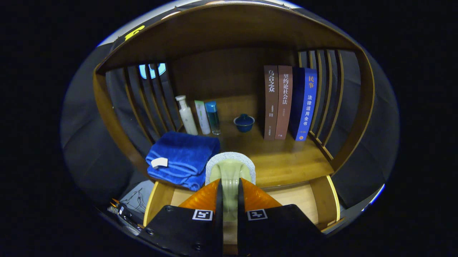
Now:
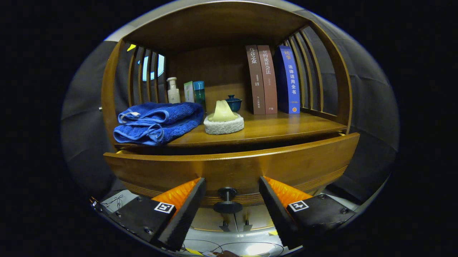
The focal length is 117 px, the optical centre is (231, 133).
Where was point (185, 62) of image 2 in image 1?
[190, 68]
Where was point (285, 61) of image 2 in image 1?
[306, 90]
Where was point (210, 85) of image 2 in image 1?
[221, 95]
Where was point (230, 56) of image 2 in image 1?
[243, 62]
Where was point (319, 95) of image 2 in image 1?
[327, 134]
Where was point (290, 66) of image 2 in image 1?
[310, 97]
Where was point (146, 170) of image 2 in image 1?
hidden
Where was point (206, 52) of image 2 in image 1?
[213, 56]
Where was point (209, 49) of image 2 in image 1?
[217, 52]
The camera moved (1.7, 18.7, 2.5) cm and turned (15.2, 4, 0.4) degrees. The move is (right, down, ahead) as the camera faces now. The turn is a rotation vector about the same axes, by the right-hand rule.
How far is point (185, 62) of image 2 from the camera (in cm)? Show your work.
Same point in image 1: (190, 68)
Lens distortion: too large to triangulate
Depth ≈ 41.3 cm
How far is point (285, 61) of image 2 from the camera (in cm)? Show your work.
Same point in image 1: (306, 90)
Lens distortion: too large to triangulate
Depth ≈ 25.4 cm
